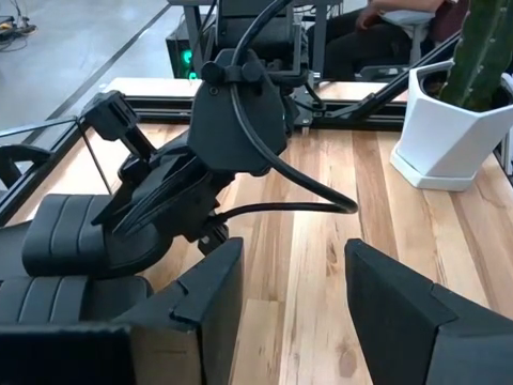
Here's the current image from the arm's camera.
(1) How far is it, along the gripper's heading, from the fingertips to the black slide seen at (53, 246) (cm)? Leave out the unit.
Solution: 19.1
(2) How far is it, along the gripper's heading, from the fingertips to the strap seen at (42, 299) (cm)? Leave out the unit.
Solution: 14.4
(3) Do we move right or left to line up with the strap seen at (42, 299)?
Solution: left
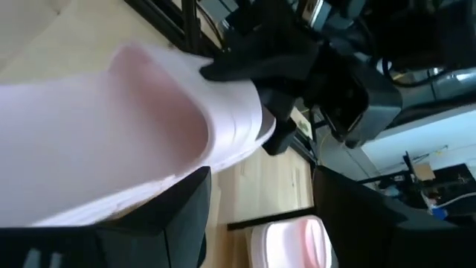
(4) How far is it, along the gripper's heading, from the fingertips to the pink slide seen at (114, 161) (cm)? Leave out the unit.
Solution: 2.8
(5) Do we move right or left to line up with the pink slide seen at (114, 161)?
Solution: left
